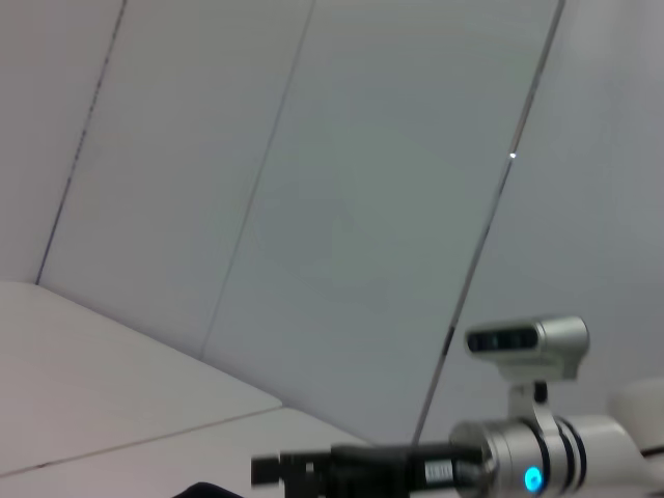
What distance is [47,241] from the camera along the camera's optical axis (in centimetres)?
114.4

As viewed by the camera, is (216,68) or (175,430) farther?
(216,68)

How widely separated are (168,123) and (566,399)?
75.7cm

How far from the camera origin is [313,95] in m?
0.988

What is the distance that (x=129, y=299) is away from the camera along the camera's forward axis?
108.3 cm

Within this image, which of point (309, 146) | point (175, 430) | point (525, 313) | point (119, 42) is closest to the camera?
point (175, 430)

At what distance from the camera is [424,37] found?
927 mm

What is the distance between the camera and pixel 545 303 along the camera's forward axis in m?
0.819

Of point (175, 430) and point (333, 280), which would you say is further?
point (333, 280)

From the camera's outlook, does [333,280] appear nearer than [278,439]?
No

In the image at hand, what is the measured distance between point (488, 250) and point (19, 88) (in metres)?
0.765

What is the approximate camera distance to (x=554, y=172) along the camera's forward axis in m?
0.834

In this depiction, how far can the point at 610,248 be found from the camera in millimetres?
796

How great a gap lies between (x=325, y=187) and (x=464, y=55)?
0.274 m

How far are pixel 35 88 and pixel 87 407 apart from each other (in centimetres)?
59.5

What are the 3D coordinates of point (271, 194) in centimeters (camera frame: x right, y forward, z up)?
(-8.5, 99.8, 9.2)

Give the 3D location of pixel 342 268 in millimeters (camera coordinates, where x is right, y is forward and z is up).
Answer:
(27, 938, -23)

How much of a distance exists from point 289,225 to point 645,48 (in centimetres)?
53.9

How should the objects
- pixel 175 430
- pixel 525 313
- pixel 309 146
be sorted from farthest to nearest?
pixel 309 146 > pixel 525 313 > pixel 175 430

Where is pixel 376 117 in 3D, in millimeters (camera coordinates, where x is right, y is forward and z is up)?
(76, 944, 202)

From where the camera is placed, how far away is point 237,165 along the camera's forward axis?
1028 mm

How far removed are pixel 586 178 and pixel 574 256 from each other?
0.102m

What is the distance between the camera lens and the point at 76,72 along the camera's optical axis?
1090 millimetres
